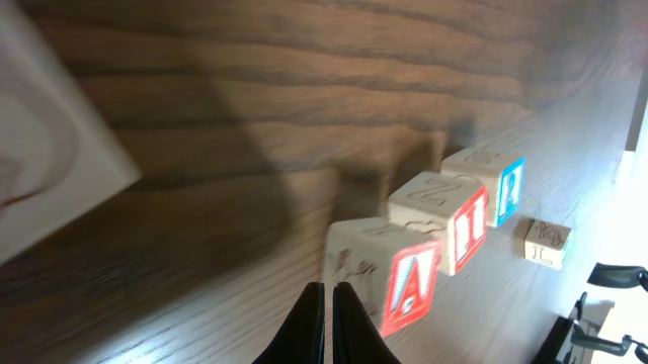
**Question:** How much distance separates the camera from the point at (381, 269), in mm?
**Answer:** Depth: 101 millimeters.

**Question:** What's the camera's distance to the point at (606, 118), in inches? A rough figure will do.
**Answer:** The camera is 19 inches from the point at (606, 118).

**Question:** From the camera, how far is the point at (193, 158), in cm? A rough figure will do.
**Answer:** The camera is 8 centimeters from the point at (193, 158).

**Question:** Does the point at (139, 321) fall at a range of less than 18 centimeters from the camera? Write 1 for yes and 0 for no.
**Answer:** 1

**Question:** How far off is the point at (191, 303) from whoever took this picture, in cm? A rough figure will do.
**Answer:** 9 centimeters.

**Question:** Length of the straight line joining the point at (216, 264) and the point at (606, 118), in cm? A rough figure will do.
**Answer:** Close to 60 centimeters.

